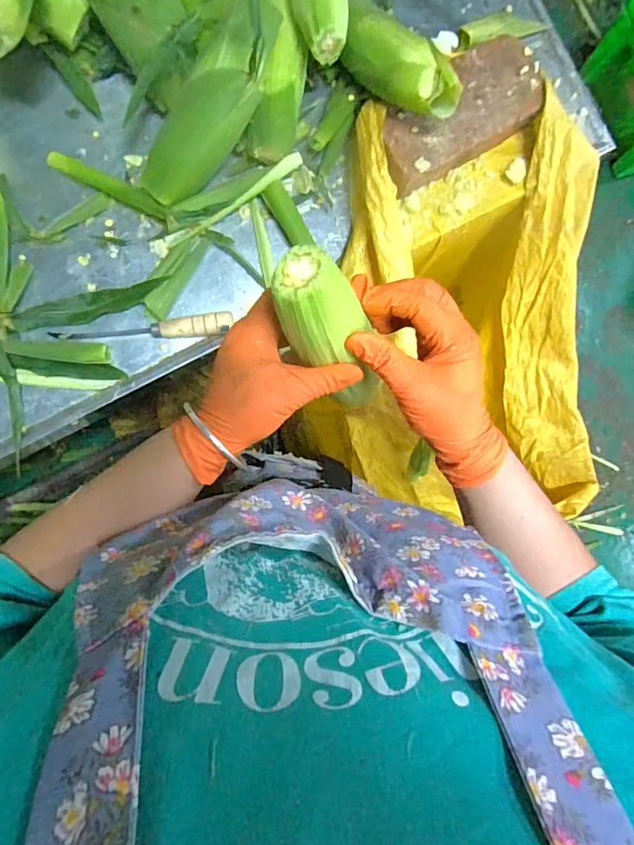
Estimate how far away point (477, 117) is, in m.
0.596
